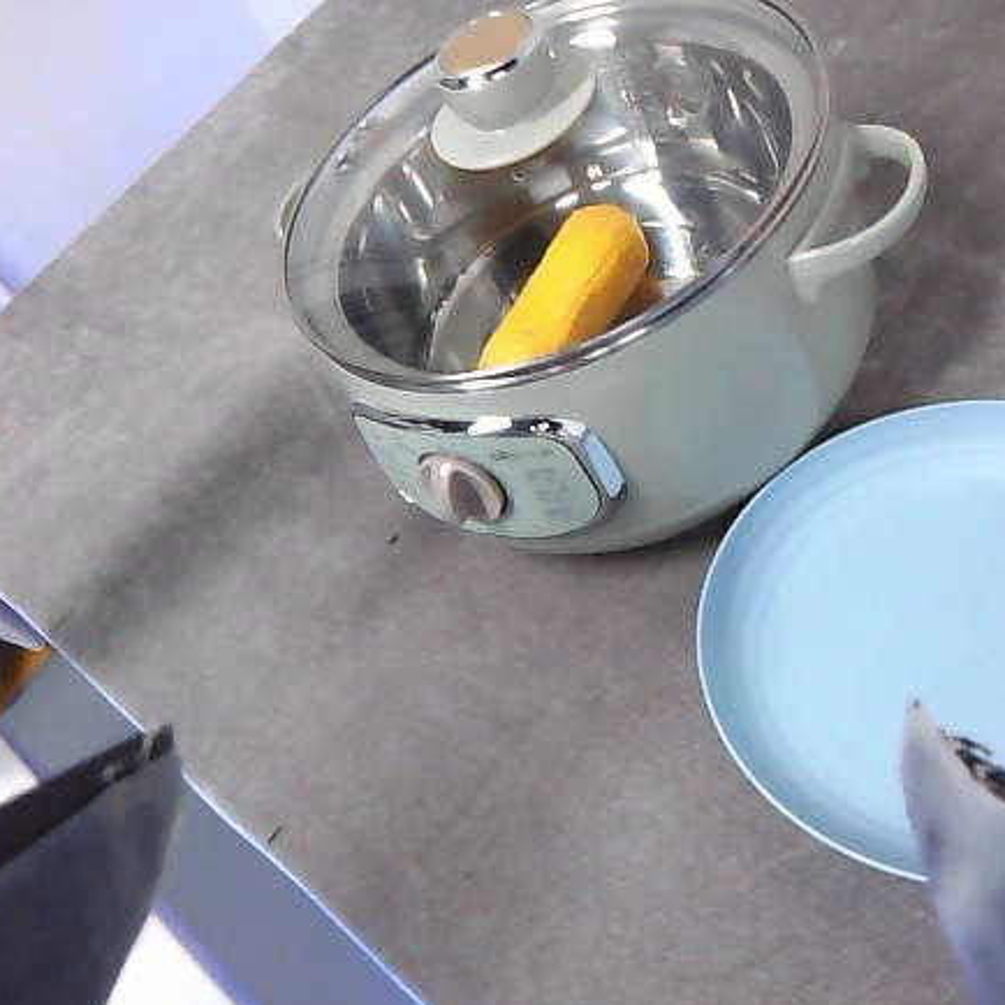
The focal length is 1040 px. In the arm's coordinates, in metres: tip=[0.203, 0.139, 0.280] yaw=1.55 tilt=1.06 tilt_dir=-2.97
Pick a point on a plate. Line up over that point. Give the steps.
Plate: at (999, 617)
Where the gripper would land: below the image
Gap right in the image: about 0.099 m
Gap up in the image: about 0.165 m
Image right, in the arm's axes = (cos(yaw), sin(yaw)) = (cos(1.55), sin(1.55)) = (0.021, 1.000)
Image up, in the arm's axes = (-sin(yaw), cos(yaw)) = (-1.000, 0.021)
Move = gap right * image right + gap up * image up = 0.099 * (0.021, 1.000) + 0.165 * (-1.000, 0.021) = (-0.163, 0.102) m
New position = tip + move = (0.203, 0.139) + (-0.163, 0.102) = (0.040, 0.241) m
Length of the move = sqrt((-0.163)^2 + 0.102^2) = 0.192 m
Lined up already (within 0.02 m)? 0.192 >= 0.02, so no
